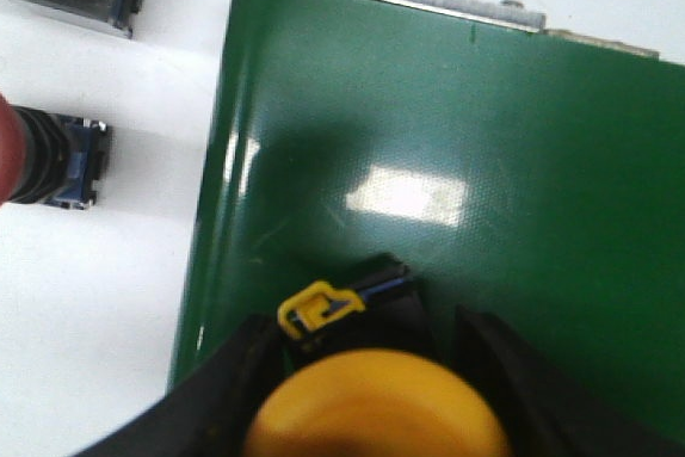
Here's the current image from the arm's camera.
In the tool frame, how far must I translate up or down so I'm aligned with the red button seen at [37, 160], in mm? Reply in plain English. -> In the tool frame, the vertical correction needed to align with the red button seen at [37, 160] is 30 millimeters up.
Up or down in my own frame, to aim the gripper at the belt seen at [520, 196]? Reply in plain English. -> In the gripper frame, the vertical direction toward the belt seen at [520, 196] is up.
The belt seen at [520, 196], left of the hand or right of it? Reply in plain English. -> The side of the gripper that the belt seen at [520, 196] is on is the right.
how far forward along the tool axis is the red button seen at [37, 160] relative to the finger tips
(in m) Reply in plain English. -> In the pointing direction, the distance still to close between the jaws and the red button seen at [37, 160] is 0.062 meters.
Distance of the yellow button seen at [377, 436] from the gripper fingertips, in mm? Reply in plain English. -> Distance from the claw tips to the yellow button seen at [377, 436] is estimated at 35 millimeters.
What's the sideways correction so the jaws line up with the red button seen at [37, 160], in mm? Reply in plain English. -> The left-right offset of the red button seen at [37, 160] with respect to the end effector is 89 millimeters left.
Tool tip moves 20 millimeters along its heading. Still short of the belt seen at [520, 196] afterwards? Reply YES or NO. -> YES
